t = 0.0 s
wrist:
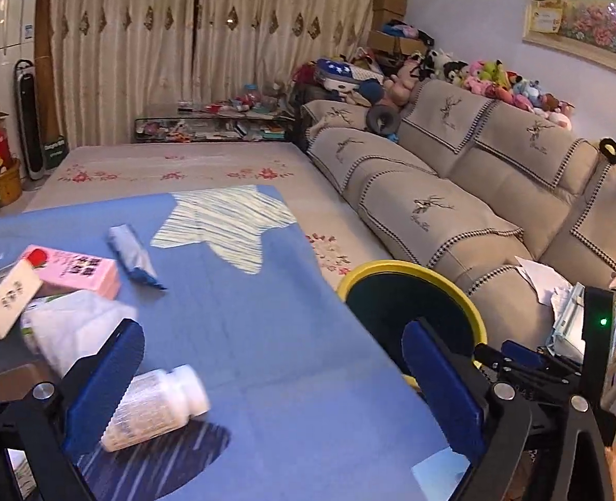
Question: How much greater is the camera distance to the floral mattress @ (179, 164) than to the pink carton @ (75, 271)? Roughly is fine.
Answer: How much farther the floral mattress @ (179, 164) is than the pink carton @ (75, 271) from the camera: 164 cm.

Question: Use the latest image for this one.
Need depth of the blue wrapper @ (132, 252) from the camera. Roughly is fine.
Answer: The blue wrapper @ (132, 252) lies at roughly 32 cm from the camera.

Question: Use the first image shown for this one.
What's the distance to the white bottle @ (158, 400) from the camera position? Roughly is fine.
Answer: The white bottle @ (158, 400) has a depth from the camera of 18 cm.

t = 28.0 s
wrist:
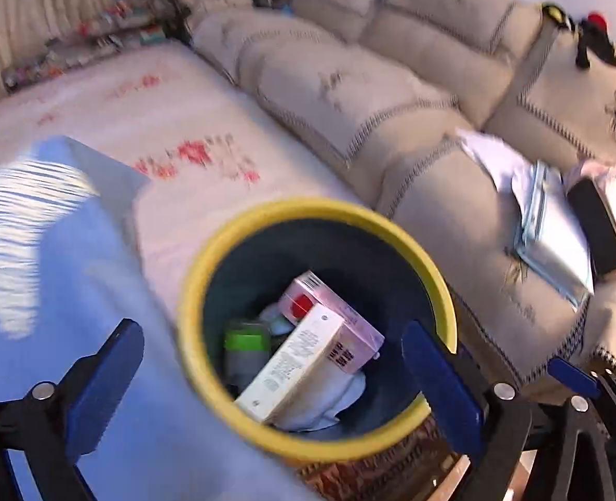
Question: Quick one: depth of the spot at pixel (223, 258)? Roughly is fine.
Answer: By my estimate, the spot at pixel (223, 258) is 27 cm from the camera.

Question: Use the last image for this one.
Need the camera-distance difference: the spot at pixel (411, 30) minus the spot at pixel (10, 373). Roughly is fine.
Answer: From the camera, the spot at pixel (411, 30) is more distant than the spot at pixel (10, 373) by 100 cm.

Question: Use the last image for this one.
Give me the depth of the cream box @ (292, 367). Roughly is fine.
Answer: The distance between the camera and the cream box @ (292, 367) comes out to 26 cm.

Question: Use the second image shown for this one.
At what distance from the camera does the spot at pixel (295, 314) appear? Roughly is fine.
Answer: Looking through the camera, the spot at pixel (295, 314) is about 34 cm away.

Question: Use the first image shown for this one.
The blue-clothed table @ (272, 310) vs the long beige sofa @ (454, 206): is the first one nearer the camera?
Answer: yes

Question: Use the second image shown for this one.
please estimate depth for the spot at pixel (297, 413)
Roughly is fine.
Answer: The distance between the lens and the spot at pixel (297, 413) is 31 cm.

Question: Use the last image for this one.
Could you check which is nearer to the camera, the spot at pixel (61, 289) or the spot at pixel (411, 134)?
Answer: Of the spot at pixel (61, 289) and the spot at pixel (411, 134), the one in front from the camera's view is the spot at pixel (61, 289).

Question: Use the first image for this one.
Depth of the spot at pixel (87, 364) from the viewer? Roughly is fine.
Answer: The camera sees the spot at pixel (87, 364) at a depth of 7 cm.

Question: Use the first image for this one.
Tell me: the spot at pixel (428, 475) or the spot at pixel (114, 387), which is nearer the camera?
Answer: Of the spot at pixel (428, 475) and the spot at pixel (114, 387), the shallower in depth is the spot at pixel (114, 387).

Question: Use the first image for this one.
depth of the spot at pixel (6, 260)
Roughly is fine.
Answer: In camera coordinates, the spot at pixel (6, 260) has a depth of 28 cm.

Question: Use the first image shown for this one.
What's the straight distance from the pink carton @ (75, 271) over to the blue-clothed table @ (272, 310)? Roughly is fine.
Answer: The vector from the pink carton @ (75, 271) to the blue-clothed table @ (272, 310) has a length of 21 cm.

